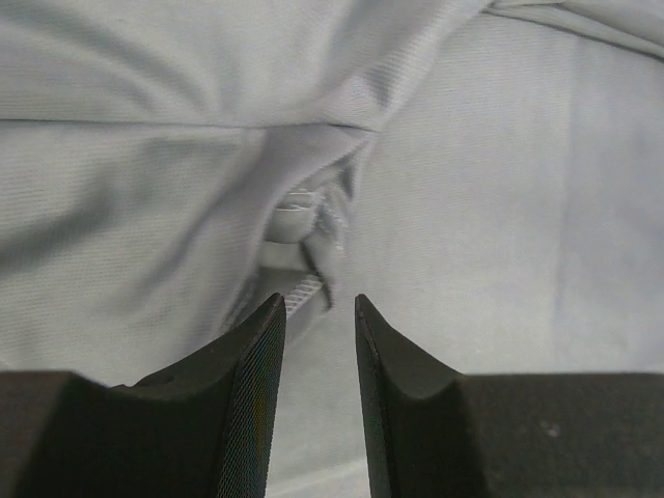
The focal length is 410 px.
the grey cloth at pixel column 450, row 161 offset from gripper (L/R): right 2.2 inches
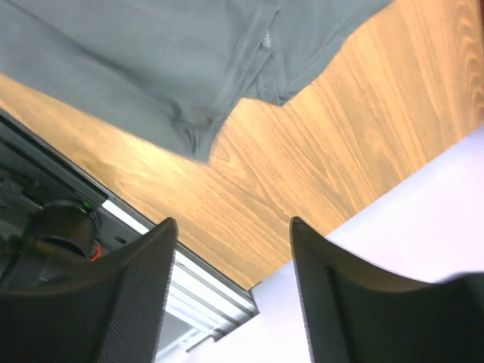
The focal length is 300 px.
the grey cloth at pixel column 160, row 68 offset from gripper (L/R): left 2.7 inches
